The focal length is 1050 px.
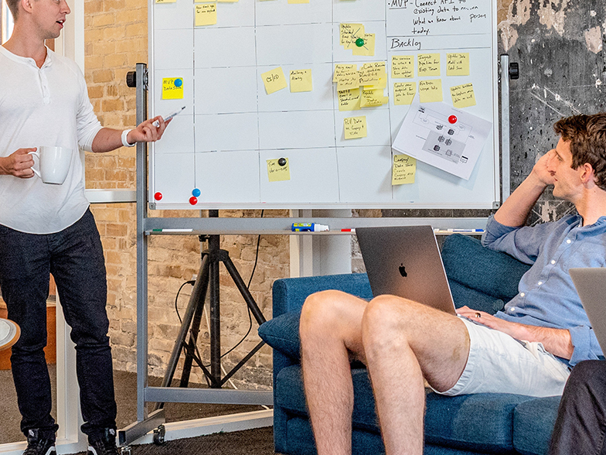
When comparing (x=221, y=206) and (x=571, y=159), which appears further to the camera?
(x=221, y=206)

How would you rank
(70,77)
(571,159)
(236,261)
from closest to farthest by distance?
(571,159) < (70,77) < (236,261)

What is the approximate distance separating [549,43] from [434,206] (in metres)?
0.70

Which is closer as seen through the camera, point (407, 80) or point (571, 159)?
point (571, 159)

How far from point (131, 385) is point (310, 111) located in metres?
1.88

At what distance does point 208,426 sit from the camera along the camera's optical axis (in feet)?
13.2

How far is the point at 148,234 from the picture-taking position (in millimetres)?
3687

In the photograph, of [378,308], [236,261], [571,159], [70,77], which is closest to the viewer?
[378,308]

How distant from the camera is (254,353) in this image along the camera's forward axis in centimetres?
437

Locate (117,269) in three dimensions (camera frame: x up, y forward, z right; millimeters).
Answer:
(-205, 5091, -901)

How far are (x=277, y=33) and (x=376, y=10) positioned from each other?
13.6 inches

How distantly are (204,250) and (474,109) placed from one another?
4.44 ft

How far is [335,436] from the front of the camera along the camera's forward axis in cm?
264

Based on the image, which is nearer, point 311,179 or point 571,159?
point 571,159

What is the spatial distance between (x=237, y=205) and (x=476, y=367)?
1.30 metres

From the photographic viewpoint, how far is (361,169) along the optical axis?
3.59 meters

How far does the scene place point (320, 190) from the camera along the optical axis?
3.61 meters

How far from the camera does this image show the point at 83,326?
3.42m

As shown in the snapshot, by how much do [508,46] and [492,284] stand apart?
0.99 metres

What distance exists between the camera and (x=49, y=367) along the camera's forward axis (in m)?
3.76

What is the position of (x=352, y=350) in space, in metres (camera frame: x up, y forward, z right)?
(-0.32, 2.72, 0.13)

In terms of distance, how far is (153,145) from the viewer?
365cm

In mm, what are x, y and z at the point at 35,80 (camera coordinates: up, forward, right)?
(466, 3316, -850)
